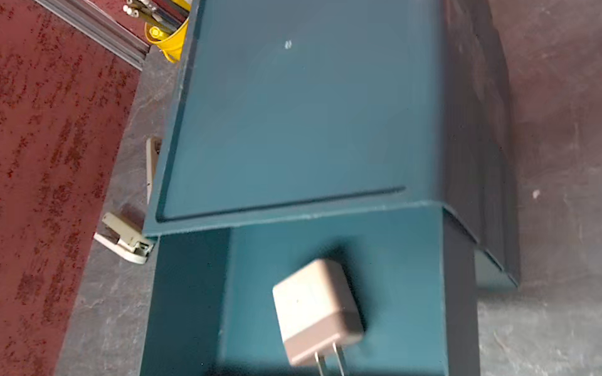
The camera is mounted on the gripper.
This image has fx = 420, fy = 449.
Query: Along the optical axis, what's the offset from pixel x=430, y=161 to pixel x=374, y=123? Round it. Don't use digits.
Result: three centimetres
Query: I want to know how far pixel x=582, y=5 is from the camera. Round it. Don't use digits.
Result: thirty-eight centimetres
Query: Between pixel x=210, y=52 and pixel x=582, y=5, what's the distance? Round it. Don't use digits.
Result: thirty-five centimetres
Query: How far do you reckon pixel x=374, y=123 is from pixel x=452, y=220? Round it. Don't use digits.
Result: six centimetres
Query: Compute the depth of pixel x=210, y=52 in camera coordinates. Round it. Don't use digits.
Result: thirty centimetres
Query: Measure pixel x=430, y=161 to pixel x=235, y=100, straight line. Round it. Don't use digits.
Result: fourteen centimetres
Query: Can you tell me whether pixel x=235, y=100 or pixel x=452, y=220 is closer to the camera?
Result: pixel x=452, y=220
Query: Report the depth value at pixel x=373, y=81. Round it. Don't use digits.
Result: twenty-one centimetres
